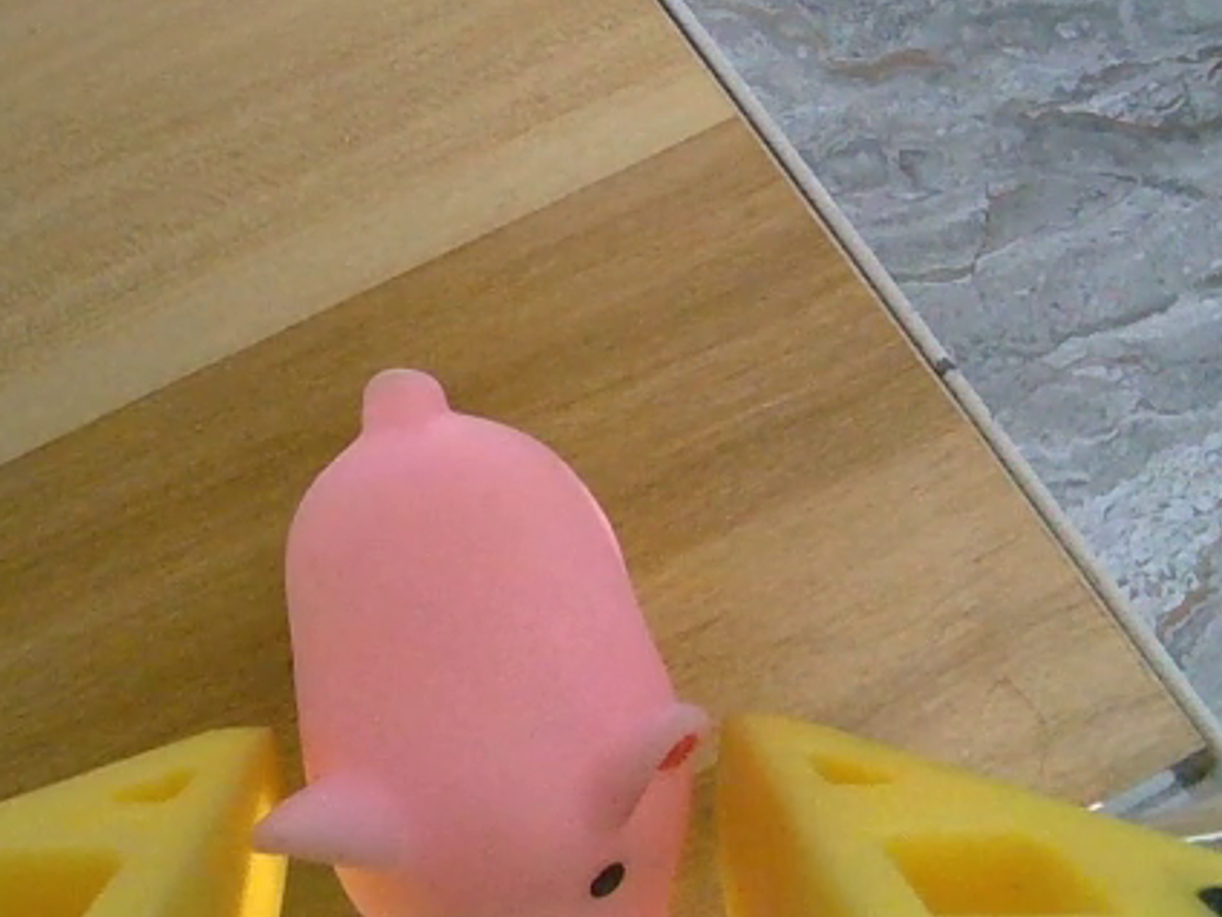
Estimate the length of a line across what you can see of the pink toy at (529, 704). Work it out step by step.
Actual size ≈ 2.9 cm
Opposite edges: (297, 679), (704, 723)
Size in the image = √((704 − 297)² + (723 − 679)²) = 409 px
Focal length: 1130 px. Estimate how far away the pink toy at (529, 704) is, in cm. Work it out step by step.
Depth = focal length × actual size ÷ size in the image = 1130 × 2.9 ÷ 409 = 8.0 cm
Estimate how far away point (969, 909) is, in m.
0.07
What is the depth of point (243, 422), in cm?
12.3
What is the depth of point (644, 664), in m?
0.08
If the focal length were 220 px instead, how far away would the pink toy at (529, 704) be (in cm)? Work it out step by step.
Depth = focal length × actual size ÷ size in the image = 220 × 2.9 ÷ 409 = 1.6 cm
